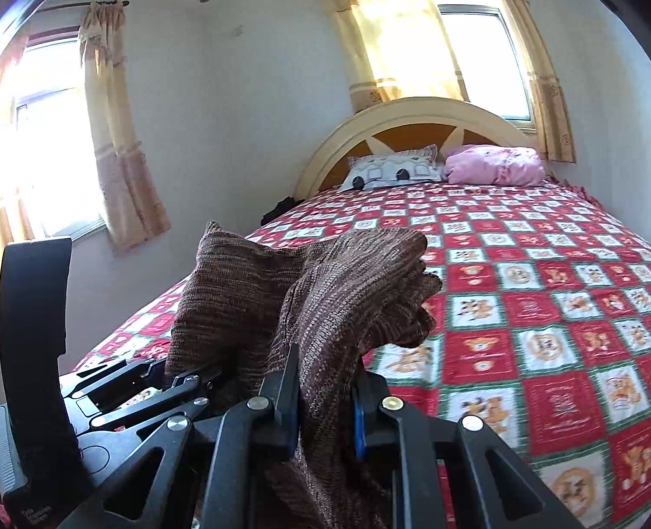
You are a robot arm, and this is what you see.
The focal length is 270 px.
When the surface at (520, 275) and the surface at (509, 417) are compared by camera distance, the farther is the surface at (520, 275).
When the surface at (193, 479) and the surface at (436, 115) are compared by camera distance, the farther is the surface at (436, 115).
When the surface at (465, 364) and the surface at (328, 410) are compared by camera distance, the farther is the surface at (465, 364).
The distance from the camera to the surface at (249, 345) is 16.2 cm.
Straight-line distance, the surface at (509, 417) to the surface at (249, 345): 23.8 cm.
